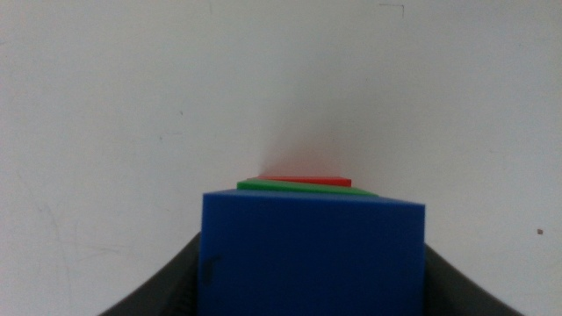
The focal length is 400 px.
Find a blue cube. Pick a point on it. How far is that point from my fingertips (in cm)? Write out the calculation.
Where the fingertips would meet: pixel (303, 263), depth: about 11.9 cm
Blue cube: pixel (311, 254), depth: about 9.6 cm
Forward = object depth - fingertip depth = 9.6 - 11.9 = -2.3 cm
Right of the fingertips: about 0.1 cm
Down from the fingertips: about -0.8 cm
Straight-line distance = sqrt(forward^2 + right^2 + down^2) = sqrt((-2.3)^2 + 0.1^2 + (-0.8)^2) = 2.4 cm
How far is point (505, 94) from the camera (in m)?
0.241
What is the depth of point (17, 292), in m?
0.247
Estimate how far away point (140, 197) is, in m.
0.243
